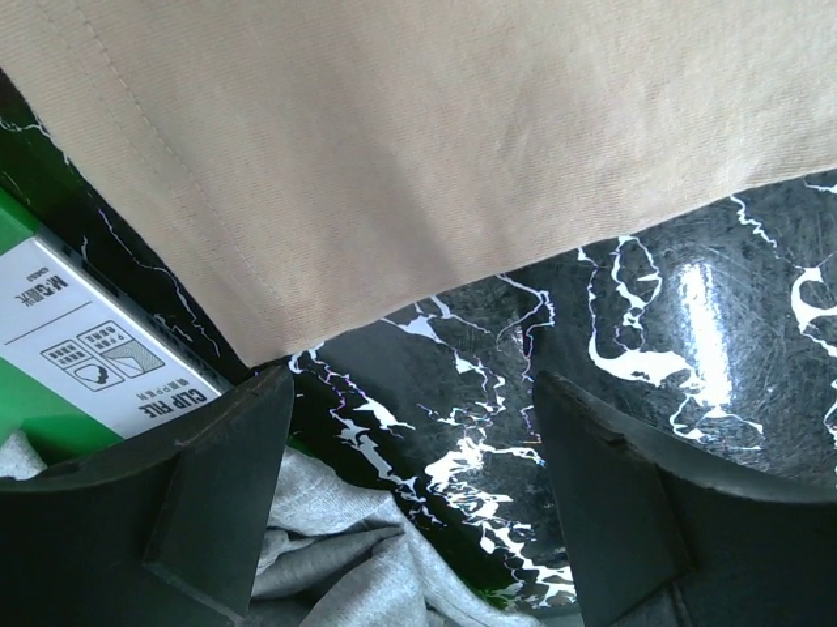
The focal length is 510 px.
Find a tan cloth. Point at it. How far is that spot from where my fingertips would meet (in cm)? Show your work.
Where the fingertips would meet: at (413, 384), depth ≈ 14.9 cm
Tan cloth: at (330, 163), depth ≈ 11.5 cm
Ahead = object depth - fingertip depth = 11.5 - 14.9 = -3.4 cm
Right of the fingertips ≈ -1.9 cm
Down from the fingertips ≈ -5.4 cm
Distance = √(ahead² + right² + down²) = √((-3.4)² + (-1.9)² + (-5.4)²) = 6.7 cm
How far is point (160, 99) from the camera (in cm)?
10.6
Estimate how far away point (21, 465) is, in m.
0.174
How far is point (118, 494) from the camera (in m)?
0.061
